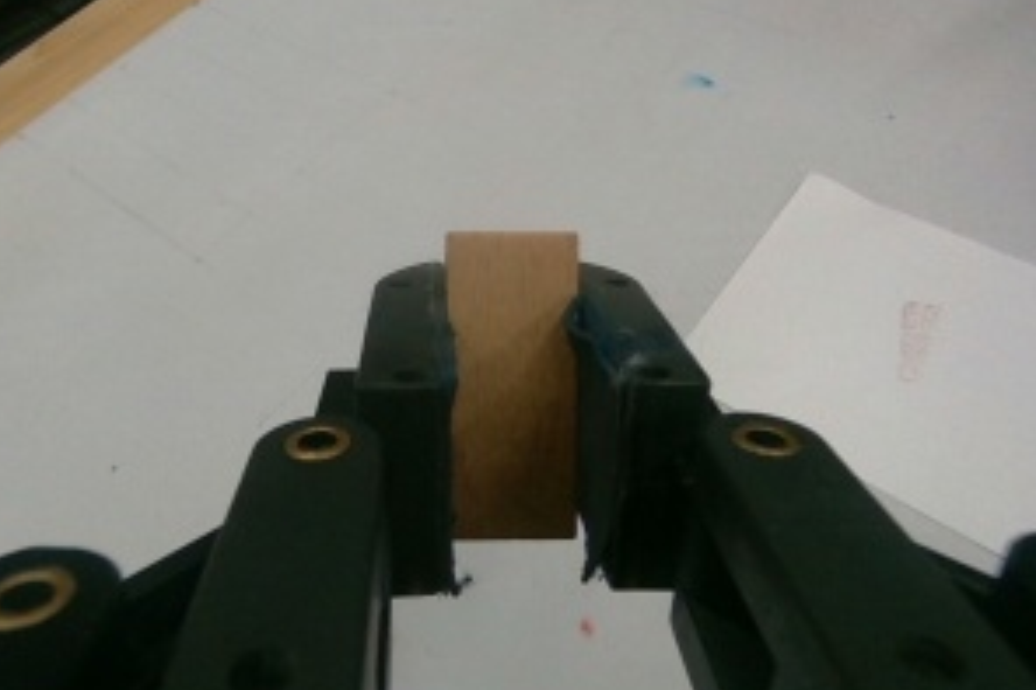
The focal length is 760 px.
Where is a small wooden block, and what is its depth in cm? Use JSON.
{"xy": [509, 267], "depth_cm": 9.5}
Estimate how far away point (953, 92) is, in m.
0.299
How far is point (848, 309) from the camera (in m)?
0.255
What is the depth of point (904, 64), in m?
0.310
